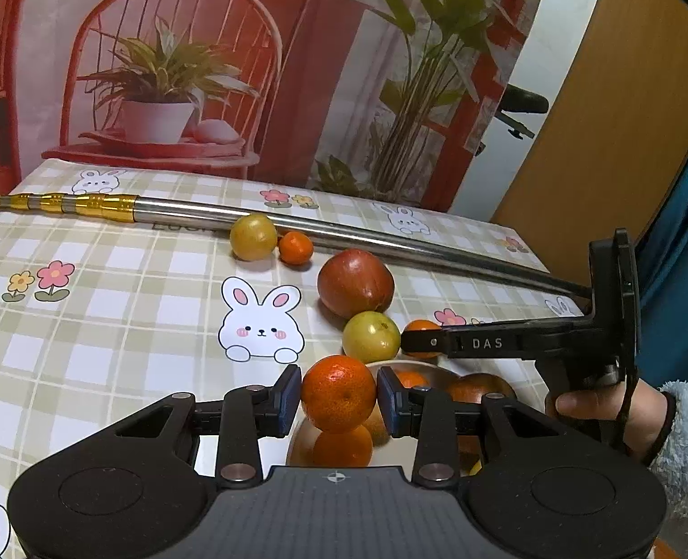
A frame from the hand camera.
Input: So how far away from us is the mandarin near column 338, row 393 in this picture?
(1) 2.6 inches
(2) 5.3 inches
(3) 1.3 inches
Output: (2)
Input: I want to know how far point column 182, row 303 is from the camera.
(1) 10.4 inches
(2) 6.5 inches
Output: (1)
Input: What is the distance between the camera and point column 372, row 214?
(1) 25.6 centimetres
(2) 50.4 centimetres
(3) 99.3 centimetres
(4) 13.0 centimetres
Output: (2)
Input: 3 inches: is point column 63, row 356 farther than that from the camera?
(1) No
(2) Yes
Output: (2)
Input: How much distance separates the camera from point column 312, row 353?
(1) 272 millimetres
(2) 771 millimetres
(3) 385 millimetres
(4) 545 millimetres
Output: (1)
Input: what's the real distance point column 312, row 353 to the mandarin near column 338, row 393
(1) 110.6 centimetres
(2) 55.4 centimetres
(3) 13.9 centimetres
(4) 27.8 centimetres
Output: (3)
